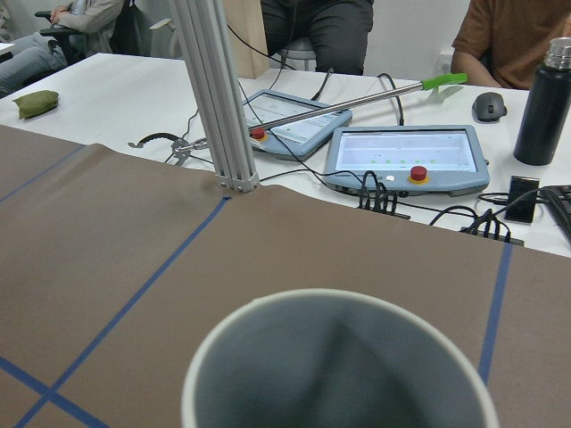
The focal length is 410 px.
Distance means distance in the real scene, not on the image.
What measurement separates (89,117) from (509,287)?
1.19 meters

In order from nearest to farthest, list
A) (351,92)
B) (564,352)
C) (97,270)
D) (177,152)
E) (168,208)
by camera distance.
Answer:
1. (564,352)
2. (97,270)
3. (168,208)
4. (177,152)
5. (351,92)

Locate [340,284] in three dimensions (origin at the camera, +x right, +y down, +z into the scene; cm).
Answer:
(6.7, 8.9, 50.4)

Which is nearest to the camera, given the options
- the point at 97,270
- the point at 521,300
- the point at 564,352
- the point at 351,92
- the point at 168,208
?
the point at 564,352

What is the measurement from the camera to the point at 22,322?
20.31 inches

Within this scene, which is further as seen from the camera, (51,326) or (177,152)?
(177,152)

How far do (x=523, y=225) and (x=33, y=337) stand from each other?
2.418 ft

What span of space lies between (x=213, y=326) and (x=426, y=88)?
2.679ft

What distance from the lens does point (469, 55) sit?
1.35 metres

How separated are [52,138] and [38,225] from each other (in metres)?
0.32

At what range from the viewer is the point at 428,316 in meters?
0.46

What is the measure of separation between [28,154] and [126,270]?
47.3 cm

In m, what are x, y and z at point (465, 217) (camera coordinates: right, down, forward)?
(0.305, 0.008, 0.699)

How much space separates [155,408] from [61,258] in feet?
0.99

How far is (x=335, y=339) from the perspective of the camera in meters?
0.16

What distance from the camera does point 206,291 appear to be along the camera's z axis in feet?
1.71

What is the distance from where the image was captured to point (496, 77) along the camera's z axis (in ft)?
4.40

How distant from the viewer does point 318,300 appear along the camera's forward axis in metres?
0.15

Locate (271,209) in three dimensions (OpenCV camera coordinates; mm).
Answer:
(-21, -4, 625)

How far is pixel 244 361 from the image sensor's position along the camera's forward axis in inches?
6.02

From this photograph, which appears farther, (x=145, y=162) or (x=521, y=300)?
(x=145, y=162)

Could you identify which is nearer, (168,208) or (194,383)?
(194,383)

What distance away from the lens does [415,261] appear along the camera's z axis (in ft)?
1.70
